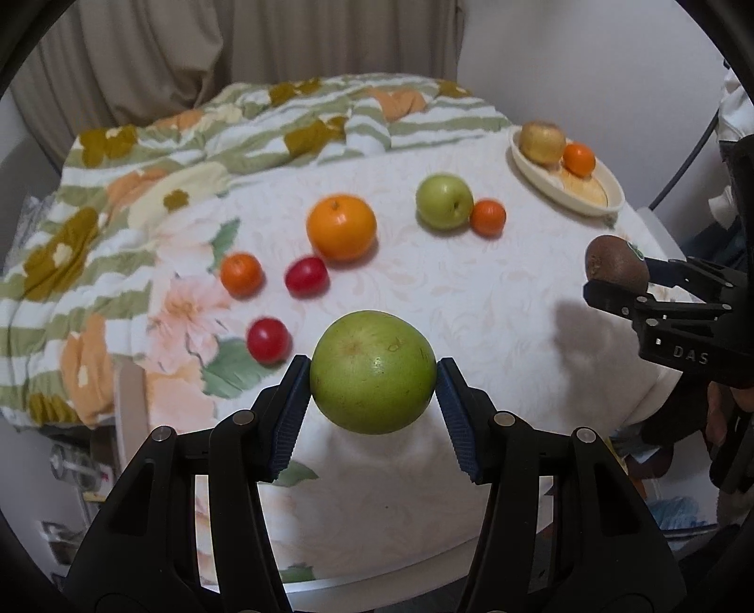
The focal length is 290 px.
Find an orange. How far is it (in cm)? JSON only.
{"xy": [341, 224], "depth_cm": 21.9}
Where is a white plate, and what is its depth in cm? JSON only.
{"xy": [545, 181], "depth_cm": 29.1}
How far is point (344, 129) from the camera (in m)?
0.661
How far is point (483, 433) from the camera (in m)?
0.072
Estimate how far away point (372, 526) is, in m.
0.139
